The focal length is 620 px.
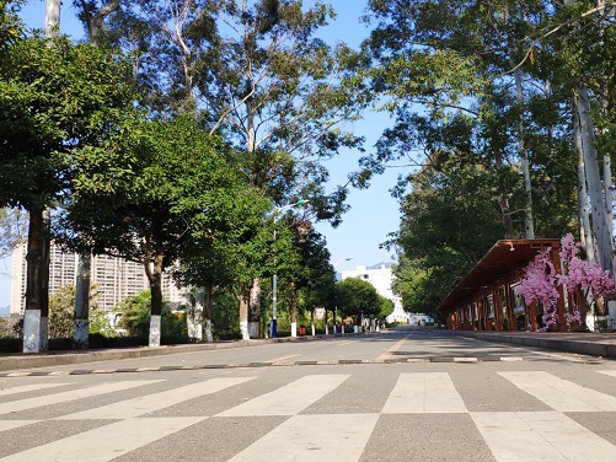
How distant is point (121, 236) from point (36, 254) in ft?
16.0

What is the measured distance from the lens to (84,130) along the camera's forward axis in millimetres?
18981

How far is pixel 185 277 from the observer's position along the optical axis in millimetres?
32863

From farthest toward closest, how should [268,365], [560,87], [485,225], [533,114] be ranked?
[485,225]
[533,114]
[560,87]
[268,365]

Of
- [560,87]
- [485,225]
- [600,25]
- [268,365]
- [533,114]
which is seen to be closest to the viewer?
[268,365]

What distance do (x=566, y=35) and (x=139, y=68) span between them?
24435 millimetres

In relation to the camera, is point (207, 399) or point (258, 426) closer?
point (258, 426)

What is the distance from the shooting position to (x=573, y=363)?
10.4 meters

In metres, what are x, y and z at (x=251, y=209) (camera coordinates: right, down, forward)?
(-2.46, -0.95, 27.82)

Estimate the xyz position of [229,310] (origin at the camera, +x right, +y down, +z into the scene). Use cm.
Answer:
(-731, 745, 5940)

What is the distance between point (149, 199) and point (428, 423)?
18.4 metres

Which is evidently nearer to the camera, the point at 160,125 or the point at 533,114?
the point at 160,125

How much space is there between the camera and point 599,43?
14.7 meters

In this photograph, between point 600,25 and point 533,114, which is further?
point 533,114

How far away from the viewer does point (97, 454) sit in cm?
422

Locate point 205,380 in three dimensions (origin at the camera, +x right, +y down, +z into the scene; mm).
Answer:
(-1469, 2171, 9220)

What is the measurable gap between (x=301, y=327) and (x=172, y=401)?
219ft

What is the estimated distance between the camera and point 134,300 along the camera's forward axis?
5634 cm

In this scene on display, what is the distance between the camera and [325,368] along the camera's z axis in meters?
10.8

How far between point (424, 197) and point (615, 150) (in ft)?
102

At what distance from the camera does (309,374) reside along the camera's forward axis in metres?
9.66

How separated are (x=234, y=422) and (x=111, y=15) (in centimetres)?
3303

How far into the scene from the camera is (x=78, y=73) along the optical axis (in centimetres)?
1897
